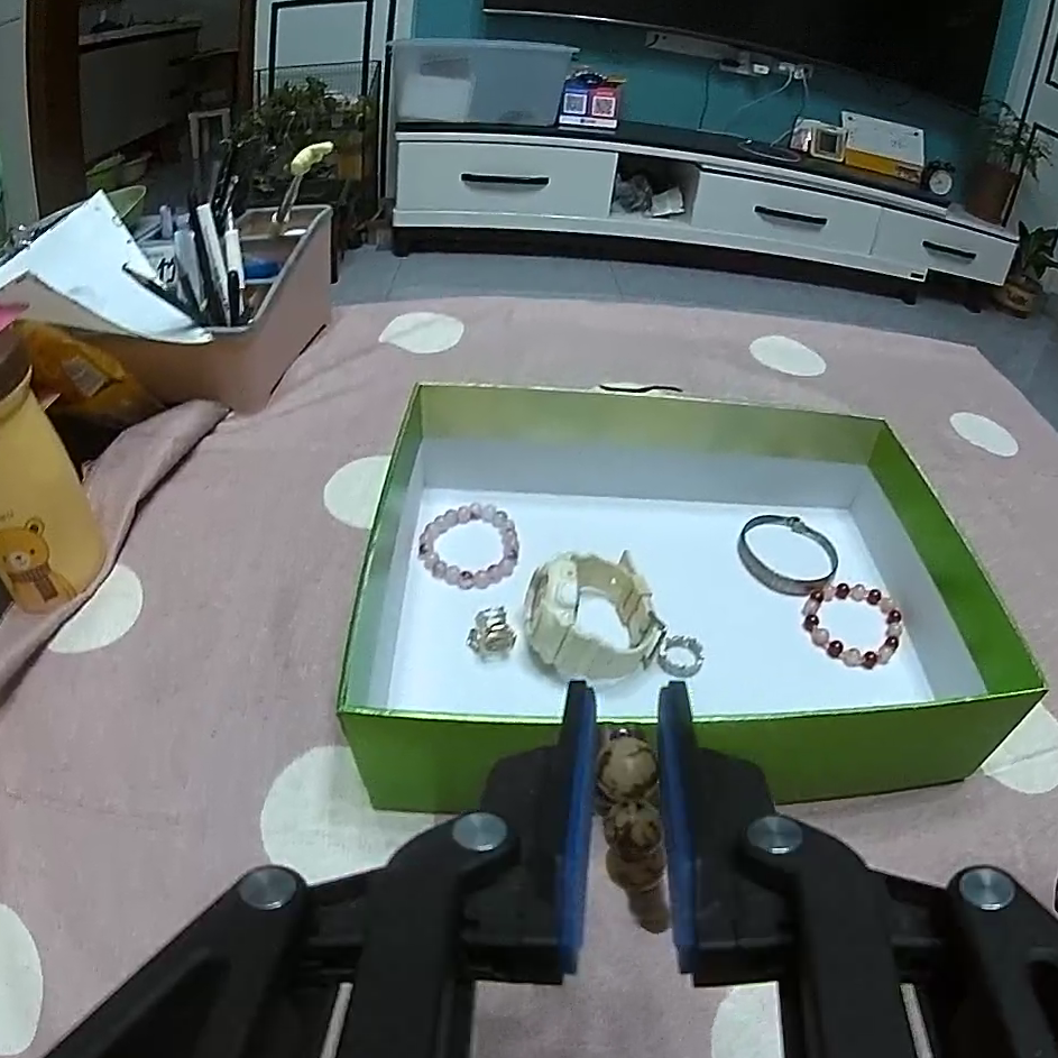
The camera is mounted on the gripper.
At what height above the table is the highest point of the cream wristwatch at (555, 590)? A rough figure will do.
4 cm
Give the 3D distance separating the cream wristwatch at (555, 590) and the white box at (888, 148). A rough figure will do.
232 cm
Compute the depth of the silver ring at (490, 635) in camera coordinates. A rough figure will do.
30 cm
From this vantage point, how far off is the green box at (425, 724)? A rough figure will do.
20 cm
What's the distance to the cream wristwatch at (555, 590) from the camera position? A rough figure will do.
29 cm
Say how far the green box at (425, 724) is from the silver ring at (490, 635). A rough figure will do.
10 cm
